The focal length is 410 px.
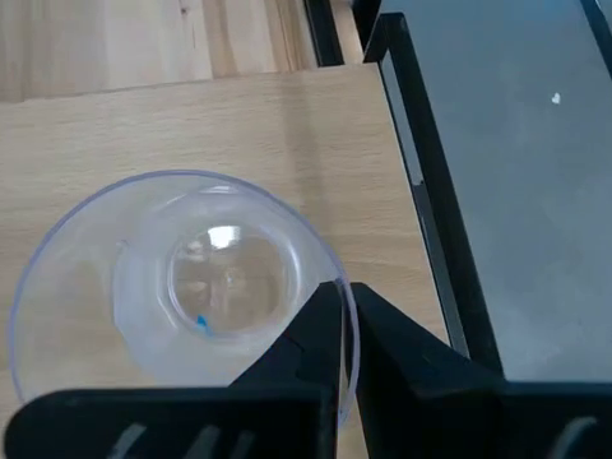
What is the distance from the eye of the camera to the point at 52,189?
174 mm

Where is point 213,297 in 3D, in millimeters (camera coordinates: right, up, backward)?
(-38, -28, -170)

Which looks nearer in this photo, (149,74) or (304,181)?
(304,181)

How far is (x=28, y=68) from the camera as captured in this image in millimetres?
341

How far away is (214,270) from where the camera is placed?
17.3cm

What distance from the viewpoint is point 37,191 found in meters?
0.173

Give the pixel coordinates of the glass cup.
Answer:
(179, 286)

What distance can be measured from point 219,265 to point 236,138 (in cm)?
5.9

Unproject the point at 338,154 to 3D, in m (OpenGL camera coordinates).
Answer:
(0.015, 0.035, -0.192)

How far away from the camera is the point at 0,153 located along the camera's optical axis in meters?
0.176

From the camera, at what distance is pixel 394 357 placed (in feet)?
0.218

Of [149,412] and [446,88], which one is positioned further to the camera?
[446,88]

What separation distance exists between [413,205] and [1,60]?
361 mm

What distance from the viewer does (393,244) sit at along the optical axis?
0.603 feet

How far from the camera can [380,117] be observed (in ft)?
0.652

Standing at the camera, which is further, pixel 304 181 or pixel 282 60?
pixel 282 60

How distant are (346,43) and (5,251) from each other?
308mm
